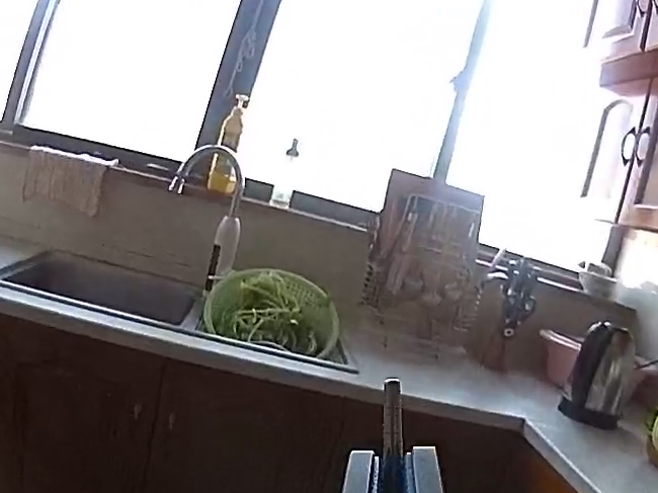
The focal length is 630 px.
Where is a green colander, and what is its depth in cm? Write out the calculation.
Location: (265, 305)
Edges: (209, 294), (339, 323)
Size in the image = √((339 − 209)² + (323 − 294)²) = 133 px
True size ≈ 30.5 cm
Distance = focal length × true size / size in the image = 630 × 30.5 / 133 = 144.5 cm
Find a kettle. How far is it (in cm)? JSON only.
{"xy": [597, 387], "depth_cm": 132.6}
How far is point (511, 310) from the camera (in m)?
1.596
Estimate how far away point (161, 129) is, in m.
1.714
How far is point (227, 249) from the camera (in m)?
1.488
